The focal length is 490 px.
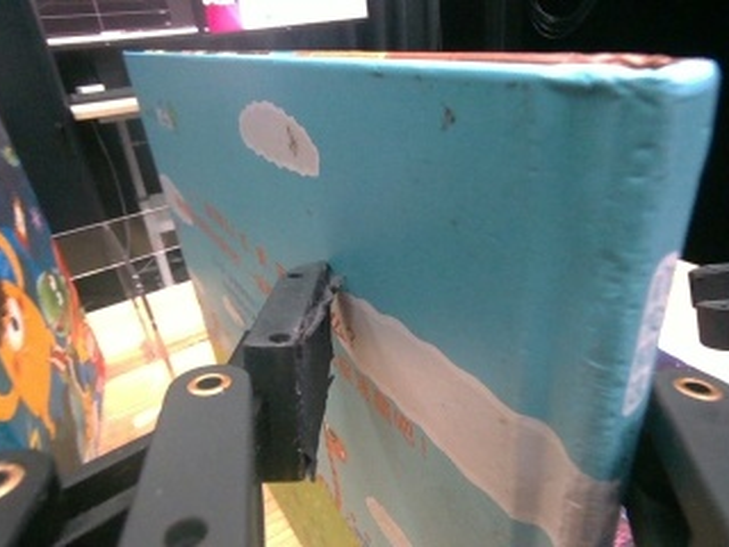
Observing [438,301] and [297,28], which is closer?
[438,301]

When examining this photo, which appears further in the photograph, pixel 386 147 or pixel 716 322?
pixel 716 322

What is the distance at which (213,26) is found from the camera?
169.3 centimetres

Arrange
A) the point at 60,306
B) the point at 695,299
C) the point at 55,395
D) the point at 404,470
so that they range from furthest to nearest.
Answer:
the point at 60,306, the point at 55,395, the point at 695,299, the point at 404,470

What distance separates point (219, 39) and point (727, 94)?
158.8 cm

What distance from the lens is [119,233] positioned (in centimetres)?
43.1

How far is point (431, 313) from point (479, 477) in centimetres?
2.8

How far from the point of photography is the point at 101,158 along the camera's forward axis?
1695 millimetres

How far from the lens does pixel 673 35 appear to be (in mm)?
1181

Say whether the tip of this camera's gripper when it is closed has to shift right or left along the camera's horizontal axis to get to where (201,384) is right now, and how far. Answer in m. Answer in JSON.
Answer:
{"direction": "left", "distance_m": 0.037}

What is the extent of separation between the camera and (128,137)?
1.665 m

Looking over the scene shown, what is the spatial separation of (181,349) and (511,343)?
17.52 inches

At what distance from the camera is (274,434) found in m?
0.077

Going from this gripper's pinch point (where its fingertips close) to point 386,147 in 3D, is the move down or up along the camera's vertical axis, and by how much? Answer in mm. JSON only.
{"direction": "up", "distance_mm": 25}

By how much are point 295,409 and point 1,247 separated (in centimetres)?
29.7

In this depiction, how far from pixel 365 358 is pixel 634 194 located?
0.066 metres

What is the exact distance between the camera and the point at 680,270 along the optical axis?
1.705 feet

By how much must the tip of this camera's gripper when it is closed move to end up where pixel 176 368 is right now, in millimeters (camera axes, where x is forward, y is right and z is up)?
(321, -177, -76)

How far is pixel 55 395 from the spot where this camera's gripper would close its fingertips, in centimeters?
29.1

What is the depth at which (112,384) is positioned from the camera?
427 mm

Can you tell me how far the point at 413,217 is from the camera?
0.234 ft

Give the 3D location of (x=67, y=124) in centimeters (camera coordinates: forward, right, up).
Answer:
(141.0, -84.5, 42.5)

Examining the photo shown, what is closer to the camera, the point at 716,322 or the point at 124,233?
the point at 716,322

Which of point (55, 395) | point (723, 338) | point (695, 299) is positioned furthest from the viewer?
point (55, 395)

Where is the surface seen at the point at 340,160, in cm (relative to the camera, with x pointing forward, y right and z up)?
(8.4, -0.4, 1.9)

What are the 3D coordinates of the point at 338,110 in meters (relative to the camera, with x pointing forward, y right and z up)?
(0.080, -0.004, 0.026)

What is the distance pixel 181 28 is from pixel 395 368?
75.16 inches
